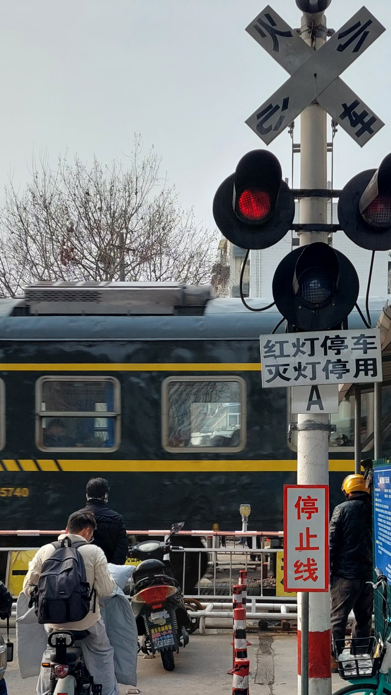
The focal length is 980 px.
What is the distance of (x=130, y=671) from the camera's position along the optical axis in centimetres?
771

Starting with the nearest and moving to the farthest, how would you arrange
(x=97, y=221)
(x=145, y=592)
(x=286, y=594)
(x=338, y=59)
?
(x=338, y=59) < (x=145, y=592) < (x=286, y=594) < (x=97, y=221)

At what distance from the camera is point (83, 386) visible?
12.8 meters

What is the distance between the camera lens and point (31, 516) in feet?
41.5

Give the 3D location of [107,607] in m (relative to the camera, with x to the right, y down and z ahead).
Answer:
(-0.72, 2.08, 7.70)

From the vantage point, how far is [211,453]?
1250 cm

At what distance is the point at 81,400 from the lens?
12794mm

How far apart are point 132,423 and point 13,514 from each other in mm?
1980

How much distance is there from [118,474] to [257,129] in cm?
709

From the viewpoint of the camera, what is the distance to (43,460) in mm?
12746

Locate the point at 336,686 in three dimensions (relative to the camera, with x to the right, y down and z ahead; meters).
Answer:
(1.23, 2.95, 8.26)

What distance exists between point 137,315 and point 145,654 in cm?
469

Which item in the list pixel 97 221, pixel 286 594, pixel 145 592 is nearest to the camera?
pixel 145 592

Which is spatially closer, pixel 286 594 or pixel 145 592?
pixel 145 592

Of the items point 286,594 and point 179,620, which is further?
point 286,594

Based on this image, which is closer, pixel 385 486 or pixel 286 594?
pixel 385 486

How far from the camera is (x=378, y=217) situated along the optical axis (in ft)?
19.5

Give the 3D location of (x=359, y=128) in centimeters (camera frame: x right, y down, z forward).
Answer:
(104, -137, 635)

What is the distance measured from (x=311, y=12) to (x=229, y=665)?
241 inches

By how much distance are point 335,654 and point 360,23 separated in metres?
4.89

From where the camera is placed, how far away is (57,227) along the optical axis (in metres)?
28.8

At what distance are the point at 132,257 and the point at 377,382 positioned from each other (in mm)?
22575

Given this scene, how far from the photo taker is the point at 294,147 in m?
7.08
